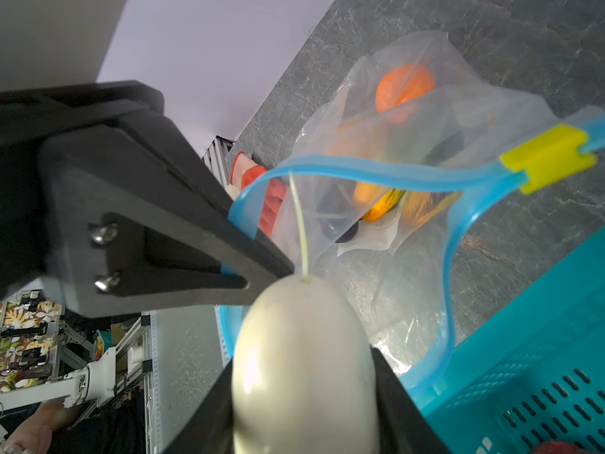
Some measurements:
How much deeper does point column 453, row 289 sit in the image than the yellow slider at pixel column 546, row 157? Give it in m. Roughly 0.185 metres farther from the camera.
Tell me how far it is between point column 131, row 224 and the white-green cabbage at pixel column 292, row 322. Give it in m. Straight line: 0.067 metres.
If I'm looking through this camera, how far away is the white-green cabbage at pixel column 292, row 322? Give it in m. The depth is 0.071 metres.
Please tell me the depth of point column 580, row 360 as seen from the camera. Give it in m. Close to 0.189 metres.
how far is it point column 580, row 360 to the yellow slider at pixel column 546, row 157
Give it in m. 0.216 metres
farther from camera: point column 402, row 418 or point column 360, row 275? Point column 360, row 275 is more distant.
